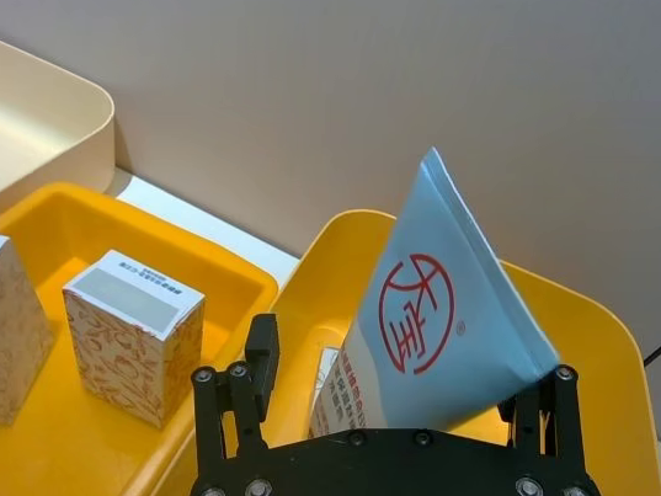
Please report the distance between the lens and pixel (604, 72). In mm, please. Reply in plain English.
That's 242 millimetres.
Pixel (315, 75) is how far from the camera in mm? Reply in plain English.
Somewhere near 320 millimetres.
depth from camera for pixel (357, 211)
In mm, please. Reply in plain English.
Around 311 millimetres.
